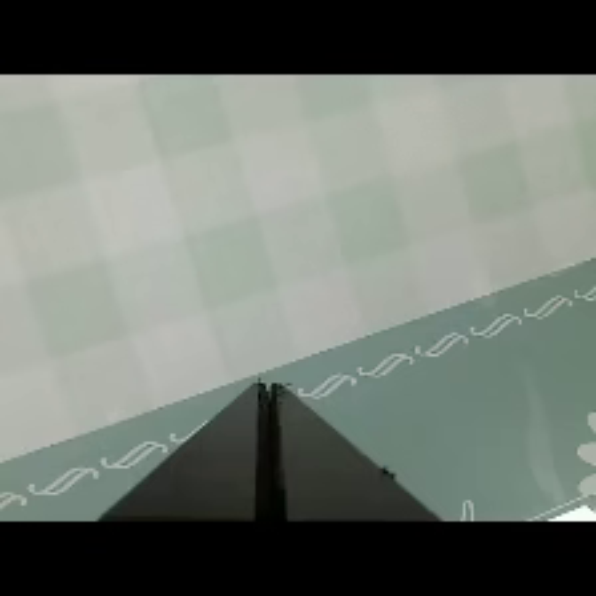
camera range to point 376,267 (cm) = 34.5
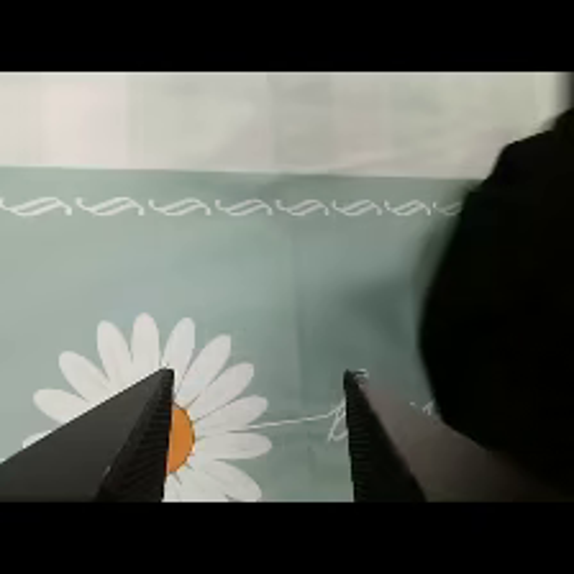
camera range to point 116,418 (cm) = 9.2
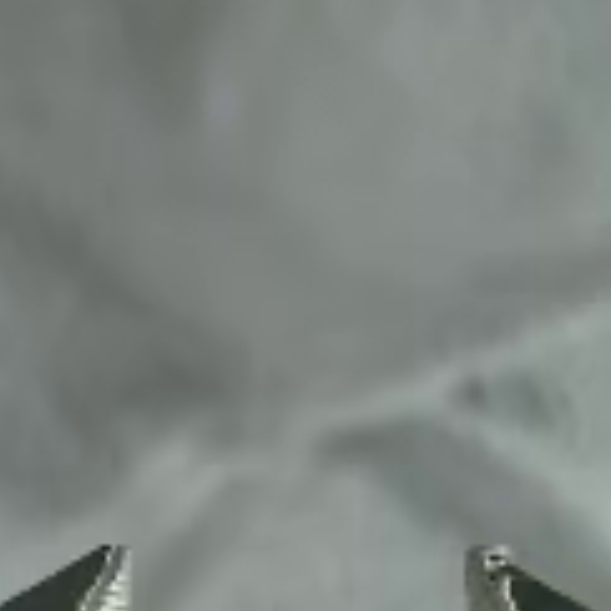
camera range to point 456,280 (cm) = 24.4
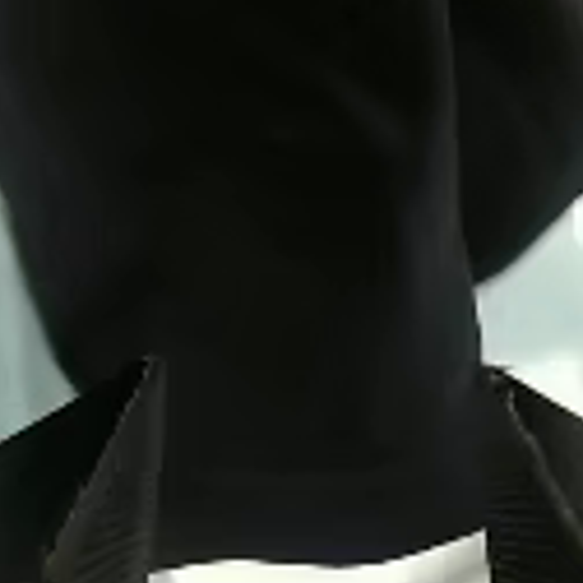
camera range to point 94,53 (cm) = 27.6
